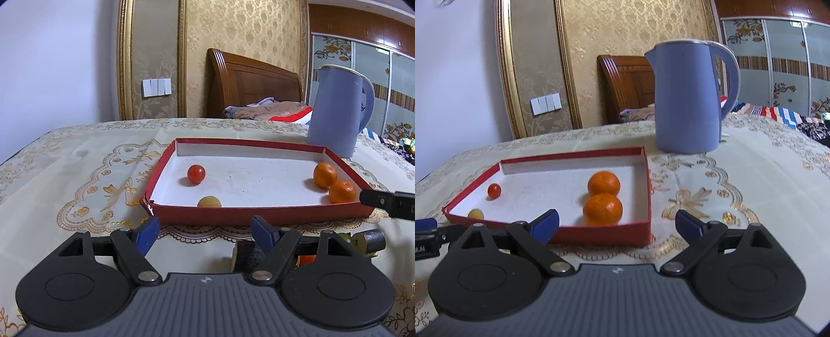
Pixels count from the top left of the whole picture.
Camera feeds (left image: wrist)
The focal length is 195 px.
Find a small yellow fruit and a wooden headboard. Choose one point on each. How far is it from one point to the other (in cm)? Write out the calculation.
Small yellow fruit: pixel (209, 201), depth ≈ 21.0 cm
Wooden headboard: pixel (249, 83), depth ≈ 138.4 cm
Gap across the image ≈ 80.2 cm
Depth gap = 138.4 − 21.0 = 117.4 cm
Total distance = √(gap across the image² + depth gap²) = √(80.2² + 117.4²) = 142.2 cm
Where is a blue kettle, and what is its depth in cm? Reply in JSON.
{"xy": [339, 111], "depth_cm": 37.6}
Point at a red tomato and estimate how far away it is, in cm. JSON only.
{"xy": [196, 173], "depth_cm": 27.4}
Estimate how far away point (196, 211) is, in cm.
18.8
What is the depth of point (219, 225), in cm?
20.4
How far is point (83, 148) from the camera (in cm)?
40.0
